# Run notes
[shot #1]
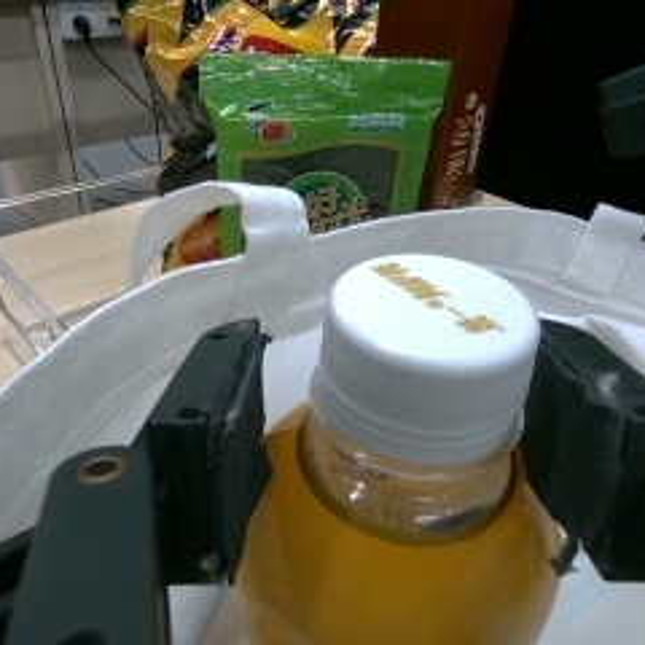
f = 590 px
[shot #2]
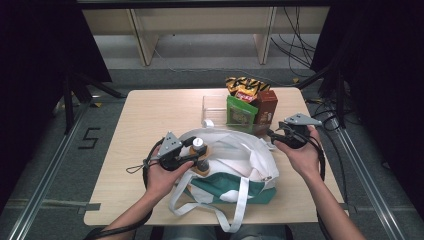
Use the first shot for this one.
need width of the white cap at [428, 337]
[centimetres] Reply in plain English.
Looks like 2.5 cm.
